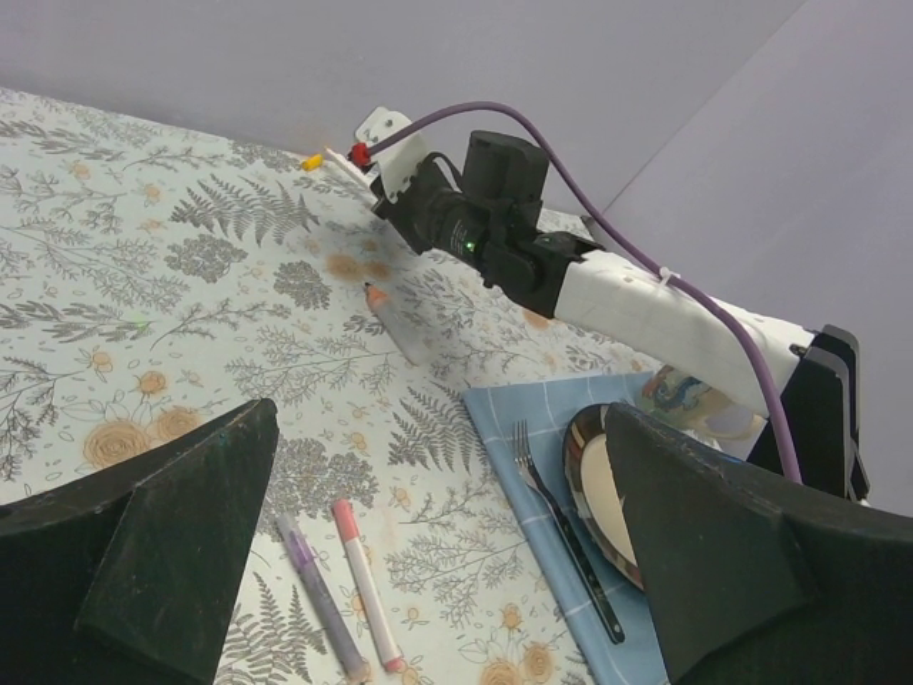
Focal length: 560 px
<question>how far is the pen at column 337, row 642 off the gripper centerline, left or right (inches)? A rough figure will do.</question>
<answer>That's 3 inches left.</answer>
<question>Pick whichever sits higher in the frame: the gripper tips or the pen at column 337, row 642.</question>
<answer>The gripper tips are higher in the frame.</answer>
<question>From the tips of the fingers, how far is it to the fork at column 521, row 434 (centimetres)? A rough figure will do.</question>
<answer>43 centimetres from the fingertips.</answer>
